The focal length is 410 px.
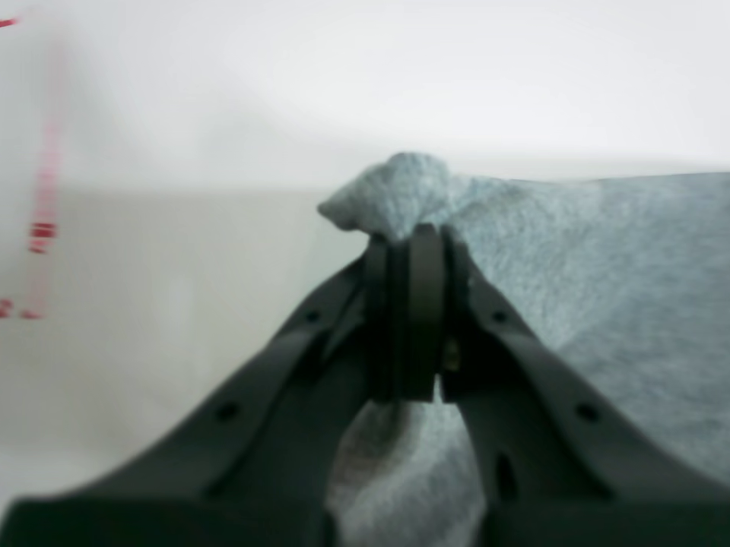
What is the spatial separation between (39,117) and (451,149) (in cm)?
20.5

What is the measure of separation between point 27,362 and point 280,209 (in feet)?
0.427

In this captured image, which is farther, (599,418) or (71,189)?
(71,189)

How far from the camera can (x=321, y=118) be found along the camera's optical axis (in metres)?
0.214

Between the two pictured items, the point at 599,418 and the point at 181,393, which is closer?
the point at 599,418

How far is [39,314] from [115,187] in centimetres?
6.7

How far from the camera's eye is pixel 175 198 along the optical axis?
0.691 feet

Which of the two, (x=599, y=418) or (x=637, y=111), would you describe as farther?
(x=637, y=111)

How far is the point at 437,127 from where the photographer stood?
0.210 meters

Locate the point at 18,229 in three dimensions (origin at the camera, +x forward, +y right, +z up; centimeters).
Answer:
(21.2, -16.2, 2.1)

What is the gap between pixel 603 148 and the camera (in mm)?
204

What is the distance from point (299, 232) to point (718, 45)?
9.97 inches

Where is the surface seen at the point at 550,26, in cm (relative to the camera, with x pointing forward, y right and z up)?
(21.6, 10.1, 13.5)

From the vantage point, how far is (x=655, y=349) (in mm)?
173

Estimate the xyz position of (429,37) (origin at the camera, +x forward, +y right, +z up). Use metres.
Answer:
(0.219, 0.035, 0.126)

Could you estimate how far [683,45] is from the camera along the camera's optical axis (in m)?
0.211

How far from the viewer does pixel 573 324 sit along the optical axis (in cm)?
17.5

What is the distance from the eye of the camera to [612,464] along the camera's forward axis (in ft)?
0.160

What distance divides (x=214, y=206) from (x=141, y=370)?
0.267 ft

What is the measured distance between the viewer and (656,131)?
0.671ft

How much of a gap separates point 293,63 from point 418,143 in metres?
0.078
